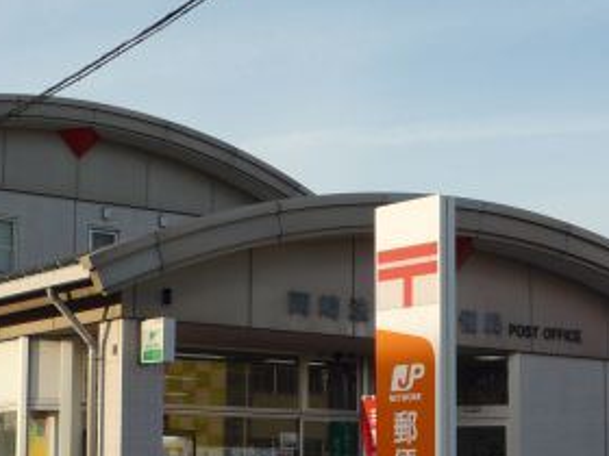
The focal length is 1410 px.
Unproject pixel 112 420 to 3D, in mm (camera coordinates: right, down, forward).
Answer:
(-2252, 2250, 16299)

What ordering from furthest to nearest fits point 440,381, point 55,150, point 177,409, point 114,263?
point 55,150 → point 177,409 → point 114,263 → point 440,381

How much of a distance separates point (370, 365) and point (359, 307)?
249 centimetres

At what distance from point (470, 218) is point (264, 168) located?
9315 mm

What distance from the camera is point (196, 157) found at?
2673 cm

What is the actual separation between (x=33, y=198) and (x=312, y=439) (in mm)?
7815

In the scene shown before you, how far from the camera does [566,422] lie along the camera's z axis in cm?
2061

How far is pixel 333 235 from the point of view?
17950 mm

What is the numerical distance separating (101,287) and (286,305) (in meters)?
3.12

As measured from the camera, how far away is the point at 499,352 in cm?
2023

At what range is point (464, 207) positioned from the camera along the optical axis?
18.6 m

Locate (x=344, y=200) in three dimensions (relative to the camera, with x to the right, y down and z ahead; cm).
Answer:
(50, -34, 1770)

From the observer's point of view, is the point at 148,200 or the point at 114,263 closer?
the point at 114,263

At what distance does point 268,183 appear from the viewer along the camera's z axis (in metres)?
27.7

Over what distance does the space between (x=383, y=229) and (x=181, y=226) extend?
535 cm

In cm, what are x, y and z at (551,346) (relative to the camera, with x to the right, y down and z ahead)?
(359, 173, 2053)

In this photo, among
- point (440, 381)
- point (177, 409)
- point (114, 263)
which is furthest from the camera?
point (177, 409)

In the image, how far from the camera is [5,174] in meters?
25.0

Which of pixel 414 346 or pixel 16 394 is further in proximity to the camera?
pixel 16 394

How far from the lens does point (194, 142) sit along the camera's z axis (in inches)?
1043

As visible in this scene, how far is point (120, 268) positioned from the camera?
51.7ft

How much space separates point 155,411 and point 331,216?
3.34 m

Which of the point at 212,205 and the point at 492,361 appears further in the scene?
the point at 212,205
